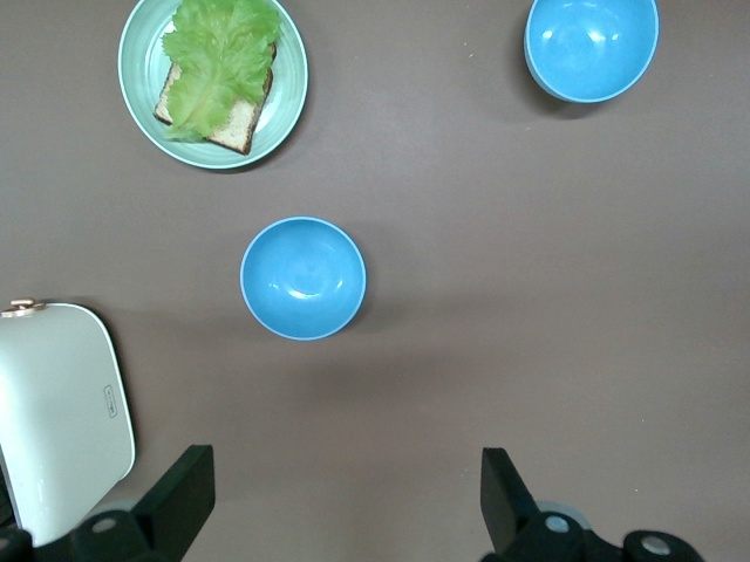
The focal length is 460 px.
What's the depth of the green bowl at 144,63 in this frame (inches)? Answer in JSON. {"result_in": 19.2}
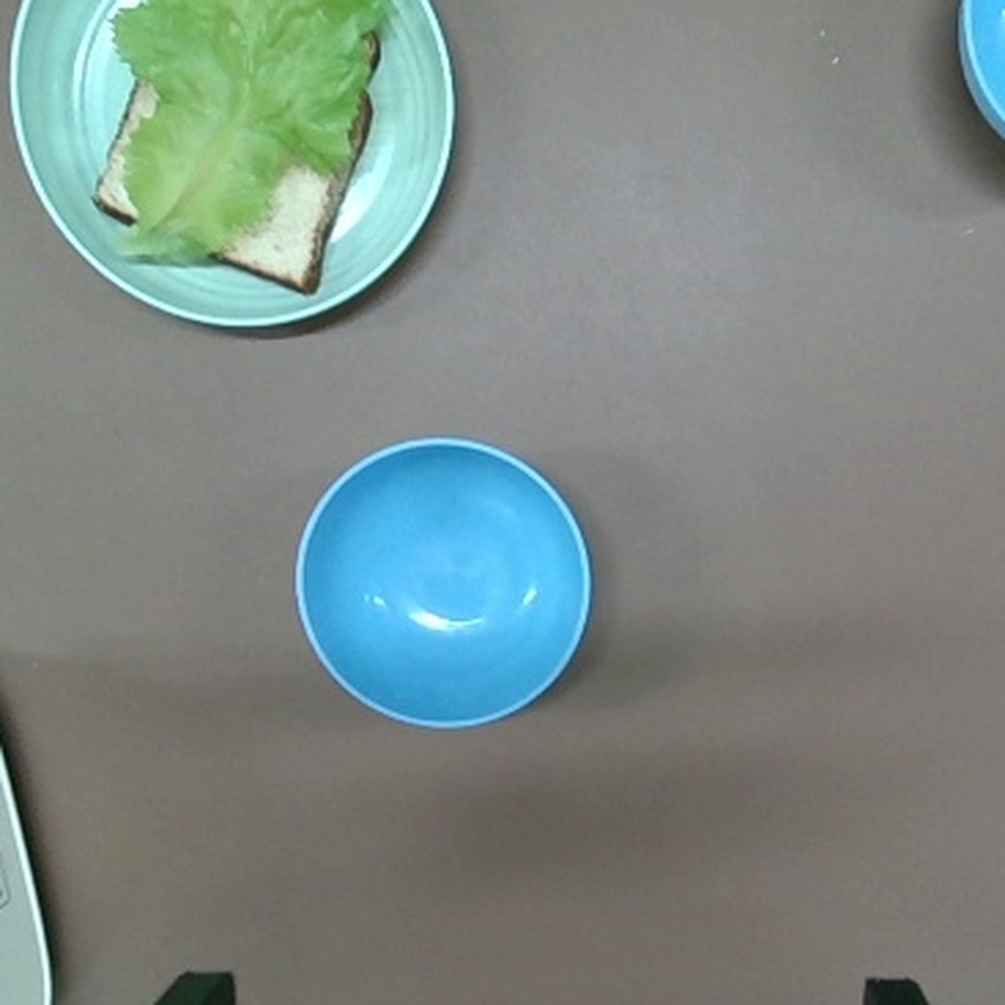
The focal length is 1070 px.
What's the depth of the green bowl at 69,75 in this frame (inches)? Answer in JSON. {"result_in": 19.2}
